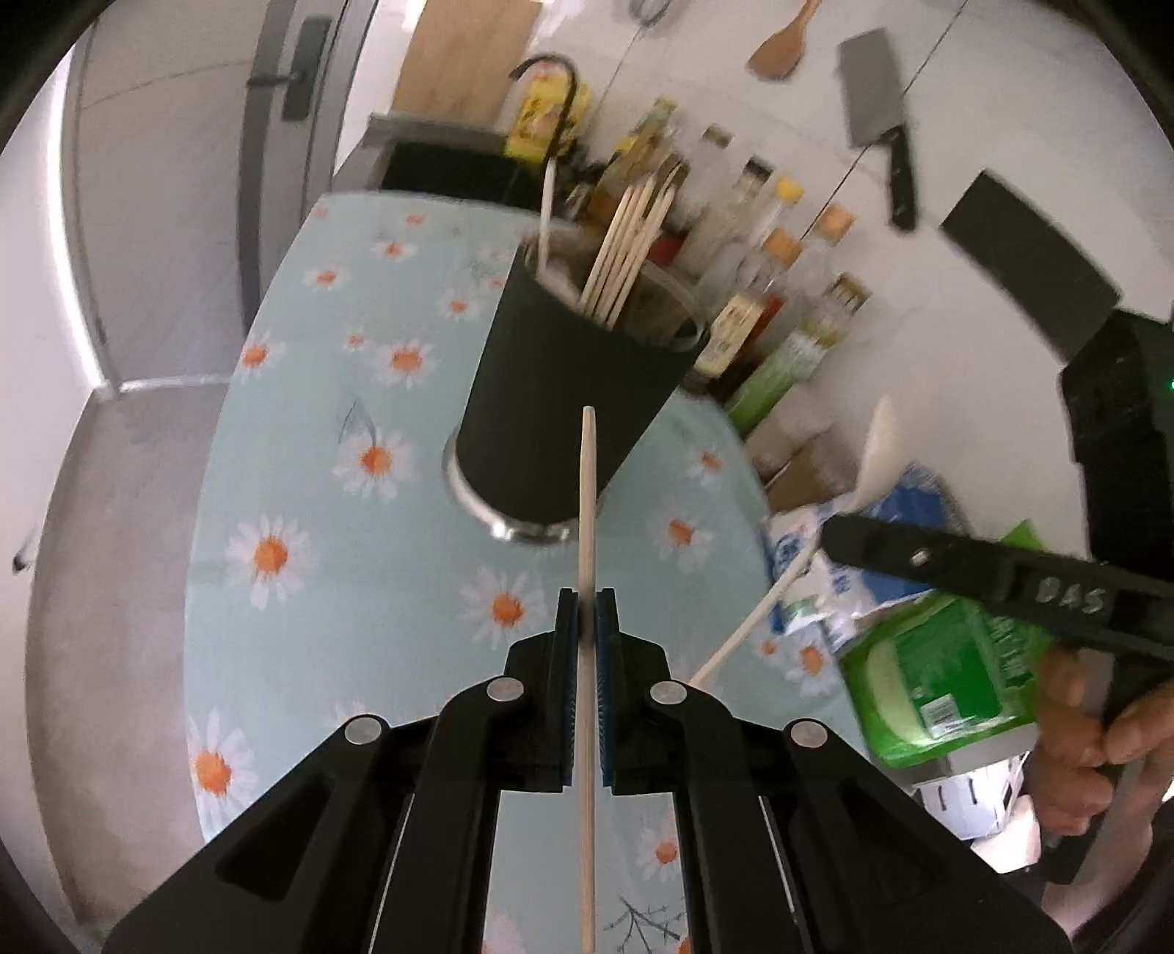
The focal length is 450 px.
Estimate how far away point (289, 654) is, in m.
0.194
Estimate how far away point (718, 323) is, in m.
0.412
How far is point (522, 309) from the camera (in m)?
0.191
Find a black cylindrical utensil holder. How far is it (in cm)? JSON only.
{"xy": [548, 362], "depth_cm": 19.9}
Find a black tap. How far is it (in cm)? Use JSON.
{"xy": [556, 140], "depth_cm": 77.7}
